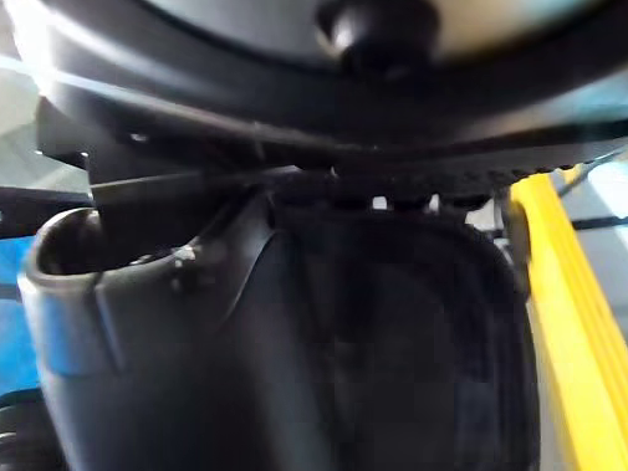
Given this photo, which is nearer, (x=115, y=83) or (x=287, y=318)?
(x=115, y=83)

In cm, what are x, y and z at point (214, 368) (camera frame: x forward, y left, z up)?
(5.9, 1.5, -2.1)

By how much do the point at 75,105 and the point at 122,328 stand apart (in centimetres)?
3.2

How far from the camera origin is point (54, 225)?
6.6 centimetres

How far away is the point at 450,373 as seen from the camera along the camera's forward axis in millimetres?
100

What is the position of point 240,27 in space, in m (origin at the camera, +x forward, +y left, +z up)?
(0.048, 0.009, 0.025)

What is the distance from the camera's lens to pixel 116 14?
1.85 inches

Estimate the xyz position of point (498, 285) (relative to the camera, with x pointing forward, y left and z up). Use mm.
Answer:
(90, -46, -12)

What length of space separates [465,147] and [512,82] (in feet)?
0.046

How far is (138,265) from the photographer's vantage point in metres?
0.055

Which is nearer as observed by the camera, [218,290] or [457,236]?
[218,290]

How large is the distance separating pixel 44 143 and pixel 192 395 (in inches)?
1.94

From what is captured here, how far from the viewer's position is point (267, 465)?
65 millimetres

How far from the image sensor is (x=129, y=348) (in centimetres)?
5.5

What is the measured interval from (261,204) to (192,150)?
0.045 feet

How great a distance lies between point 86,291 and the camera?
0.172ft

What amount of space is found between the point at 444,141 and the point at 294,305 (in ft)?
0.137

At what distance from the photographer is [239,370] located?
61 millimetres

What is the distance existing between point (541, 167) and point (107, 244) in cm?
7.8

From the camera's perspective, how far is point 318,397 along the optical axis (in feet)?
0.251
